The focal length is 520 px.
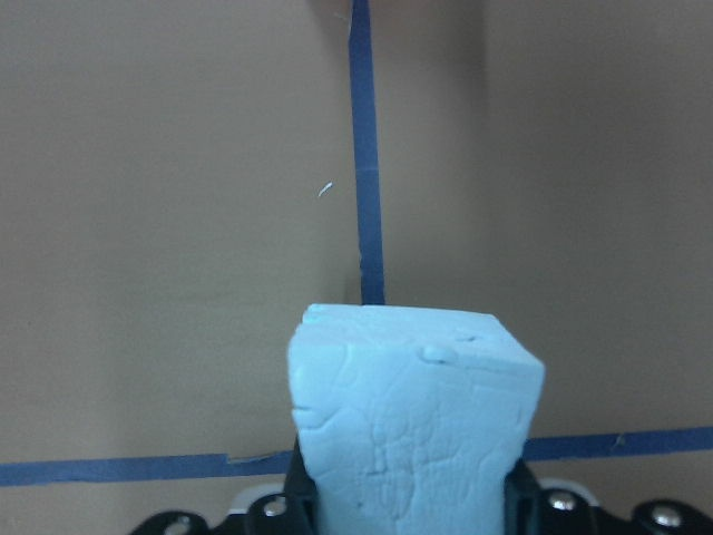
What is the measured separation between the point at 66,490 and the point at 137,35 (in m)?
0.210

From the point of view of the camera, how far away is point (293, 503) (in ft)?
0.369

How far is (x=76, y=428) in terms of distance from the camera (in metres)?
0.234

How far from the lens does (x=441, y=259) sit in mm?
235

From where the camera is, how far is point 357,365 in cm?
12.6

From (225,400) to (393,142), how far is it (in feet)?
0.460

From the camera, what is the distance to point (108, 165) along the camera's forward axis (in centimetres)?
23.4

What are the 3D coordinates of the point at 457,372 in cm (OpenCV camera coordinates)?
(2.3, 2.6, 12.5)

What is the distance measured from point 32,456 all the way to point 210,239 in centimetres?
12.8

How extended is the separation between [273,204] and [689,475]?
0.228 meters

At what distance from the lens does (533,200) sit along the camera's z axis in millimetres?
235

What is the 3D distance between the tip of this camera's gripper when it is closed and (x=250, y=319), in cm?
10.3

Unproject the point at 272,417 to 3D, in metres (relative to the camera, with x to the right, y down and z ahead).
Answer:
(-0.040, 0.069, 0.234)

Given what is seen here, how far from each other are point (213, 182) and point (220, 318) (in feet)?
0.203

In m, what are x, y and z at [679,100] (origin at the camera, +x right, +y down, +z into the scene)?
(0.145, -0.076, 0.235)

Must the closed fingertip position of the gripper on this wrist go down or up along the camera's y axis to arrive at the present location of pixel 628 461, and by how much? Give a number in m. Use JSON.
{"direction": "down", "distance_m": 0.031}

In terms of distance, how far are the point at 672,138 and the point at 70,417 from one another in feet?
0.992

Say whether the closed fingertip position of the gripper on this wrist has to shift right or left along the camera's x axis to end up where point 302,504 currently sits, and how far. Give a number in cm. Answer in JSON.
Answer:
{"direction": "left", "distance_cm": 2.5}

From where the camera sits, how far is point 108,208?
23.4 centimetres

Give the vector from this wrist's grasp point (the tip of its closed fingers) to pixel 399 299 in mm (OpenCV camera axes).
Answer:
(5, -44, 74)

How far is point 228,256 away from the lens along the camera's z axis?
0.768ft

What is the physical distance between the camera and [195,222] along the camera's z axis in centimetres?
23.4
